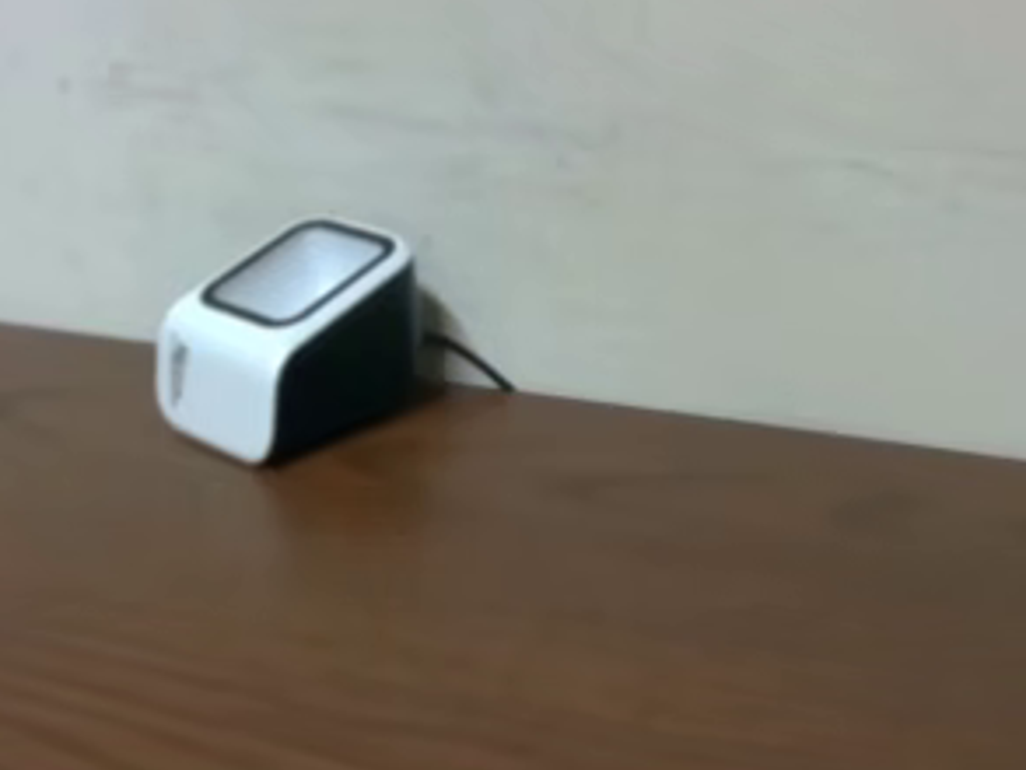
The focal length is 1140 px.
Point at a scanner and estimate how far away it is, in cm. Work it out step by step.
Position in the image: (281, 341)
Edges: (160, 400), (419, 285)
Span in the image = sqrt((419 - 160)**2 + (400 - 285)**2) = 283 px
Real span ~ 13.4 cm
Depth = focal length * real span / span in the image = 1140 * 13.4 / 283 = 54.0 cm
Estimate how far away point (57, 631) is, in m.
0.407
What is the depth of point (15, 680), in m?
0.382
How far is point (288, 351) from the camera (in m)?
0.498
